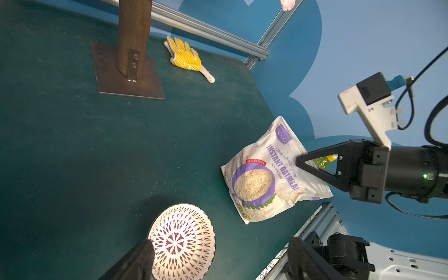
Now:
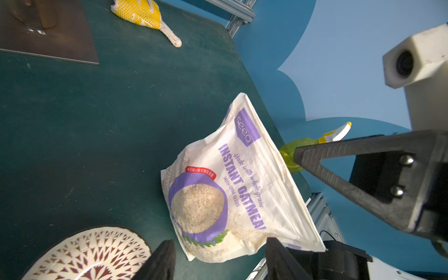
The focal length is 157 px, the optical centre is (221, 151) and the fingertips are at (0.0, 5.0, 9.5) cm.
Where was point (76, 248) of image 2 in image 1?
[167, 217]
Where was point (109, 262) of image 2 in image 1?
[182, 231]
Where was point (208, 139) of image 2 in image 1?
[259, 142]
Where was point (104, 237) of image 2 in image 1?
[182, 212]
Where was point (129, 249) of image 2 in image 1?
[195, 223]
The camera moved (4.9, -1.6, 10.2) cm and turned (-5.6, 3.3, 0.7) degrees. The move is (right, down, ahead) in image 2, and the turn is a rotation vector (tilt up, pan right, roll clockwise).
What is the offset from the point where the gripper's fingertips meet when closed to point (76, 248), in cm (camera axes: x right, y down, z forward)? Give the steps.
Match in image 1: (167, 217)
Lens distortion: small
Without the rotation = (167, 217) rotated by (5.6, -3.3, -0.7) degrees = (160, 201)
Parallax in x = 160 - 76 = 84 px
Pixels from centre = 160 - 221 = -61 px
Depth = (focal length * move right - pixels from centre * move ahead) / parallax = (157 * 4.9 - (-61) * 10.2) / 84 = (769.3 - (-622.2)) / 84 = 1391.5 / 84 = 16.6 cm
Right of the camera ≈ -15.4 cm
Down from the camera ≈ 9.6 cm
From the fingertips = (right, down, depth) - fingertips = (-15.4, 9.6, 16.6) - (0.0, 5.0, 9.5) = (-15.4, 4.6, 7.1) cm
Between the fingers? no
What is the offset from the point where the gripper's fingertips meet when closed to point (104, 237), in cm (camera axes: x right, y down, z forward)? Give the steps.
Match in image 1: (182, 212)
Lens distortion: small
Without the rotation = (182, 212) rotated by (5.6, -3.3, -0.7) degrees = (174, 196)
Parallax in x = 174 - 104 = 70 px
Pixels from centre = 174 - 221 = -47 px
Depth = (focal length * move right - pixels from centre * move ahead) / parallax = (157 * 4.9 - (-47) * 10.2) / 70 = (769.3 - (-479.4)) / 70 = 1248.7 / 70 = 17.8 cm
Right of the camera ≈ -13.2 cm
Down from the camera ≈ 9.0 cm
From the fingertips = (right, down, depth) - fingertips = (-13.2, 9.0, 17.8) - (0.0, 5.0, 9.5) = (-13.2, 4.0, 8.3) cm
Between the fingers? no
